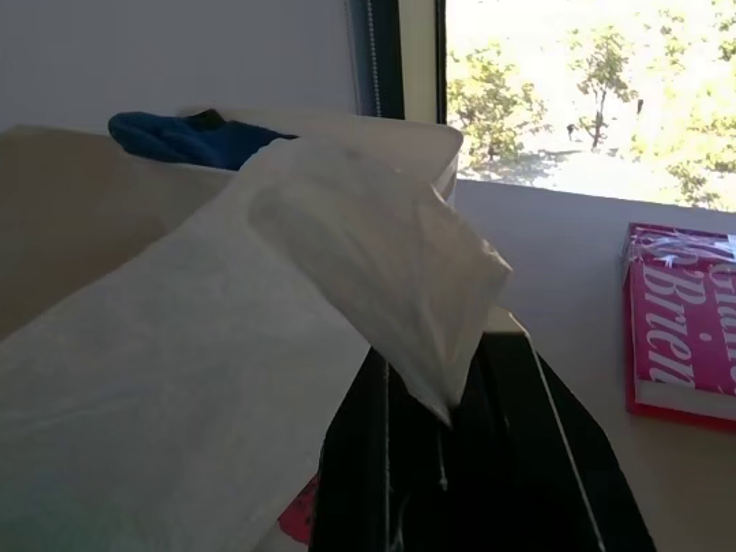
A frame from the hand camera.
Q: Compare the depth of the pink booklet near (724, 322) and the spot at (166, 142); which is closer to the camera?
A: The pink booklet near (724, 322)
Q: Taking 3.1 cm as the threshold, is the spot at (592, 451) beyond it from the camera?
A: Yes
